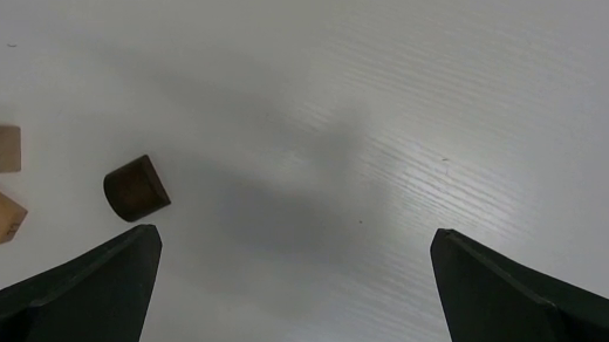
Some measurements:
Q1. if the fingers only open to 6.8 cm, is the dark brown block seen at <134, 190> too wide for them? (Y/N)
A1. N

Q2. Considering only horizontal position, should the dark brown block seen at <134, 190> be moved right or left to be centred in the frame?
A2. right

